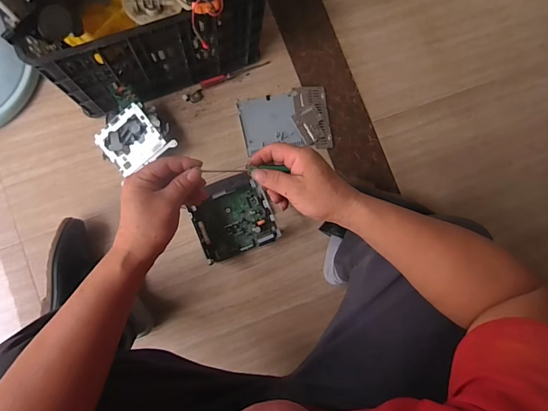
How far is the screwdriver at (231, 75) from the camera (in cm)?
96.4
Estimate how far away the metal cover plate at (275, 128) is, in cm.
96.9
